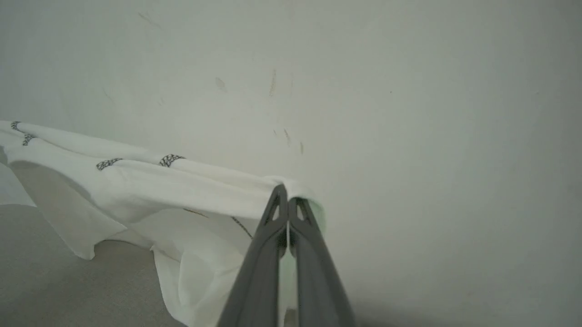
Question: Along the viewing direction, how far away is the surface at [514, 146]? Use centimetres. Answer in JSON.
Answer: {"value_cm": 19.6}

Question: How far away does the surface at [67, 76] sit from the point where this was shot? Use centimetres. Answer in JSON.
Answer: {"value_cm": 30.6}

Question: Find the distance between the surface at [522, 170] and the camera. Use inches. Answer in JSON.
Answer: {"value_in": 8.0}

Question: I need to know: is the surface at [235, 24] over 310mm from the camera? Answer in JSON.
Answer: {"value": false}

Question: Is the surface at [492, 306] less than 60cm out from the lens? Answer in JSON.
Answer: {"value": true}

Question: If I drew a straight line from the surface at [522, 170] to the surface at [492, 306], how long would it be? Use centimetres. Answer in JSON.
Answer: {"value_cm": 22.6}

